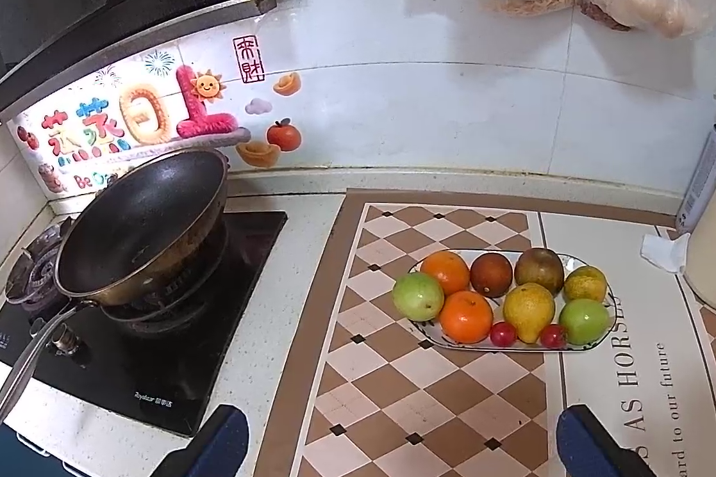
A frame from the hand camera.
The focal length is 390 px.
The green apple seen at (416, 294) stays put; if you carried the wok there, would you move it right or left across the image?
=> right
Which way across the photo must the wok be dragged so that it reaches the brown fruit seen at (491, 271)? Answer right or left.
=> right
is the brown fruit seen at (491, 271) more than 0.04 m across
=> Yes
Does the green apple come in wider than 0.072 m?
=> No
